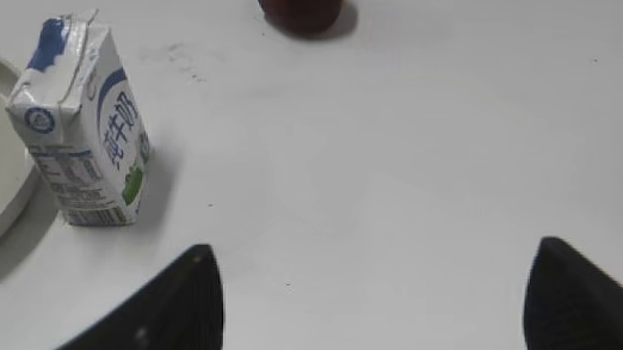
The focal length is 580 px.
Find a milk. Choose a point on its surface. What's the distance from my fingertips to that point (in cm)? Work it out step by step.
Where the fingertips would meet: pixel (378, 289), depth: about 12.1 cm
Milk: pixel (85, 121), depth: about 30.1 cm
Ahead = object depth - fingertip depth = 30.1 - 12.1 = 18.0 cm
Right of the fingertips: about -15.2 cm
Down from the fingertips: about -4.9 cm
Straight-line distance = sqrt(ahead^2 + right^2 + down^2) = sqrt(18.0^2 + (-15.2)^2 + (-4.9)^2) = 24.1 cm
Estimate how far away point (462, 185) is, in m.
0.415
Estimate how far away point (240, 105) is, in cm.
43.9
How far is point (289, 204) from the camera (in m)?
0.391
